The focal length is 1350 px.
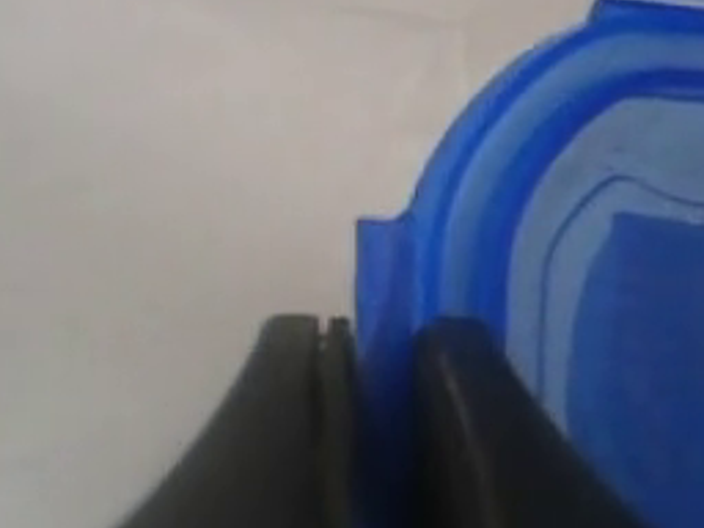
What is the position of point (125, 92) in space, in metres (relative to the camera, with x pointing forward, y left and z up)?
(0.500, 0.084, 0.064)

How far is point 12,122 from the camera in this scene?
494mm

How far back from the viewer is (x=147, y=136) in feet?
1.65

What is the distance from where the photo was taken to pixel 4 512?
0.50 metres

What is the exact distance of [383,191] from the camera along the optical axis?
0.51 m

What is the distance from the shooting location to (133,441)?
19.74 inches

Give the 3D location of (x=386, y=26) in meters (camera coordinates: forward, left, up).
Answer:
(0.513, -0.013, 0.091)

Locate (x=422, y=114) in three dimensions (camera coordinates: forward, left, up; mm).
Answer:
(516, -27, 57)

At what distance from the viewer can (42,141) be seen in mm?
496

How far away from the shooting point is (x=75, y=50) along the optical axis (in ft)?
1.63

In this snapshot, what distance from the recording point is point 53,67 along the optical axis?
49.6 cm

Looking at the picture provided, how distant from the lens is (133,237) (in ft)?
1.64
